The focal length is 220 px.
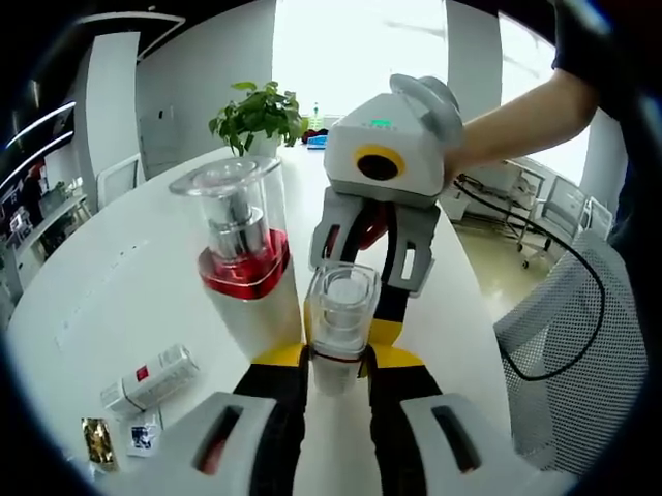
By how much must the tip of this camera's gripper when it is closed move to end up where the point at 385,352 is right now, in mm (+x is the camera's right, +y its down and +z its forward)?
(28, 3, -25)

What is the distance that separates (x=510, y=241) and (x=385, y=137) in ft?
8.470

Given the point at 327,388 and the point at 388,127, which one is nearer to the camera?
the point at 388,127

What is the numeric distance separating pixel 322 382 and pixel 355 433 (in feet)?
0.189

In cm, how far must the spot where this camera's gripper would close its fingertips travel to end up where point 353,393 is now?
7.5

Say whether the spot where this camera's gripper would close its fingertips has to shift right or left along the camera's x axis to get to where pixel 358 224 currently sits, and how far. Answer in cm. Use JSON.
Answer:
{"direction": "right", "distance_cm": 2.0}

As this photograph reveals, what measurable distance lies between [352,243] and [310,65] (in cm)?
237.0

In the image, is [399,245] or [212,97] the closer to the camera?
[399,245]

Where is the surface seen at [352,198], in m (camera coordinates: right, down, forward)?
(0.013, -0.036, 0.159)

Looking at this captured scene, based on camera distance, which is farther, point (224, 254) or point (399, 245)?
point (399, 245)

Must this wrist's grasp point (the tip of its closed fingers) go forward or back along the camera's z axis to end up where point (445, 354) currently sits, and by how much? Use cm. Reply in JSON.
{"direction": "forward", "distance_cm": 4.9}

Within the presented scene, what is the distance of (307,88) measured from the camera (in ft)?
5.851

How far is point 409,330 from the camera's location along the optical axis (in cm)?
20.0

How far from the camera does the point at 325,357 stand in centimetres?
9.8

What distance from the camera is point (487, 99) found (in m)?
1.424

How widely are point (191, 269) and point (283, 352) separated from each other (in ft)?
0.788

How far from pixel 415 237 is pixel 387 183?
0.043 meters

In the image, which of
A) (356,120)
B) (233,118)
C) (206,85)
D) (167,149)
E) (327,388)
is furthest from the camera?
(167,149)

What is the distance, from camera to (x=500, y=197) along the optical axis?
5.672 feet

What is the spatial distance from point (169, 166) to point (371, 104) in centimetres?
345.0

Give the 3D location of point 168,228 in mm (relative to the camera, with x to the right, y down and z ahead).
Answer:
(-342, -38, 350)

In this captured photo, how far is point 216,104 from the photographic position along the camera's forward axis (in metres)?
1.870

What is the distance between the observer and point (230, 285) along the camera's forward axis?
80 mm

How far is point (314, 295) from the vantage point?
0.086 m

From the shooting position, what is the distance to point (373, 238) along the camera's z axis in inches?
7.56

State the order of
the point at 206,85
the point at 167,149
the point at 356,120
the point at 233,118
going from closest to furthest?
1. the point at 356,120
2. the point at 233,118
3. the point at 206,85
4. the point at 167,149

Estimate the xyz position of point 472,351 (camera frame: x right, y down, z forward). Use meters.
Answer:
(0.140, 0.107, 0.172)
